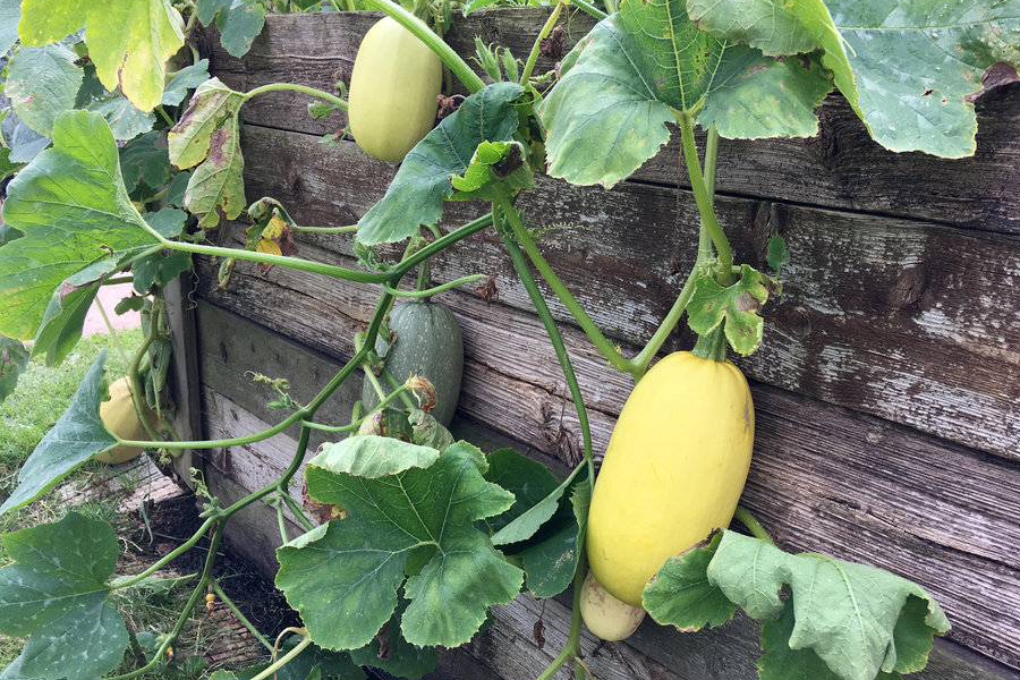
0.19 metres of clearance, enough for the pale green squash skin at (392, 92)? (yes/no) Yes
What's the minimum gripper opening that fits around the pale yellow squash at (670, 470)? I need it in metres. 0.129
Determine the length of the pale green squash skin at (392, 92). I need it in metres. 0.169
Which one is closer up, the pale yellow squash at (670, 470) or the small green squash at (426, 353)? pale yellow squash
